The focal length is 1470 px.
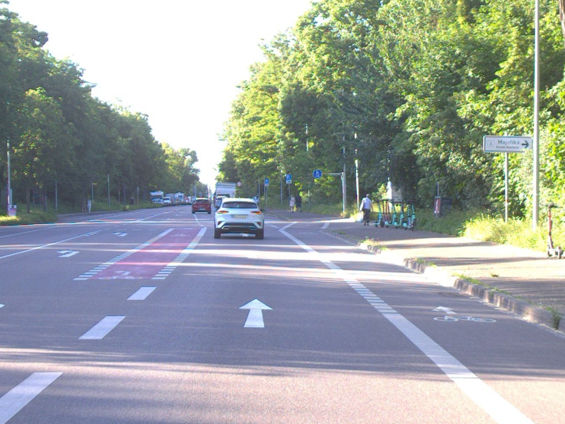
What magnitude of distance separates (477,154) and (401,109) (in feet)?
51.3

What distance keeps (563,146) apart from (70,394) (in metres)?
26.3

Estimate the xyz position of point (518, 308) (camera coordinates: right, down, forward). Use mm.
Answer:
(3469, 1404, 21618)

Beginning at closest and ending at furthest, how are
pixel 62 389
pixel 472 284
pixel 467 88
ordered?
1. pixel 62 389
2. pixel 472 284
3. pixel 467 88

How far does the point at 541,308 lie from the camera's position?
20.0 metres

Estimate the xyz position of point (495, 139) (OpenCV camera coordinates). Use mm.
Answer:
(6481, -2193, 44734)

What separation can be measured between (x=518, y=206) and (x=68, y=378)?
3726 cm

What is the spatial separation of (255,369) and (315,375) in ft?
2.33

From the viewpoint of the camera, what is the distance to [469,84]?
2156 inches

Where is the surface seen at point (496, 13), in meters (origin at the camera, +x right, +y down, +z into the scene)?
(8.41, -7.72, 57.80)

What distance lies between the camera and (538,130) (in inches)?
1901

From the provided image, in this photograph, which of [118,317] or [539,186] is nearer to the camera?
[118,317]

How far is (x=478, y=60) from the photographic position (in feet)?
181

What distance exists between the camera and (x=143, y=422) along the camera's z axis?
9854 millimetres

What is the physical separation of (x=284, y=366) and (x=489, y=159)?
123 ft

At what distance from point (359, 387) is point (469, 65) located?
44.1 m

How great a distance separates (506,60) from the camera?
55195mm

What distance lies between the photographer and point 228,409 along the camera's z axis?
34.7 feet

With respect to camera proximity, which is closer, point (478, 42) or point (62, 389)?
point (62, 389)

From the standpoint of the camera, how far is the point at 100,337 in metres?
15.8

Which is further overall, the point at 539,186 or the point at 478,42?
the point at 478,42

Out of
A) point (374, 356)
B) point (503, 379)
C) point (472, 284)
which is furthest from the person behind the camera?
point (472, 284)

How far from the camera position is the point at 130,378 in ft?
40.4
